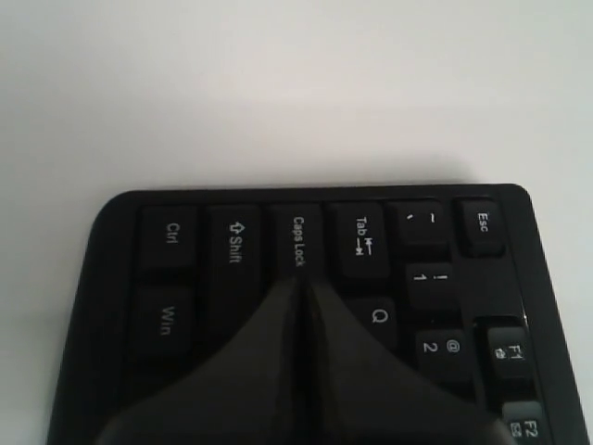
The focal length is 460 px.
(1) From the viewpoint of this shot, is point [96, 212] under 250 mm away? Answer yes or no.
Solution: Yes.
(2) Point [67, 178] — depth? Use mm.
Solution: It's roughly 155 mm from the lens.
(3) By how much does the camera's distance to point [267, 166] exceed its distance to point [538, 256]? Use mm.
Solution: I'd say 23 mm.
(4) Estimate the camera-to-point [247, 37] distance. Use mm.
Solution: Estimated at 183 mm.
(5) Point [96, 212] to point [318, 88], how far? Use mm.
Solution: My estimate is 92 mm.
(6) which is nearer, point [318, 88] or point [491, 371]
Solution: Point [491, 371] is closest.
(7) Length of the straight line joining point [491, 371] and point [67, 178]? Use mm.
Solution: They're about 144 mm apart.
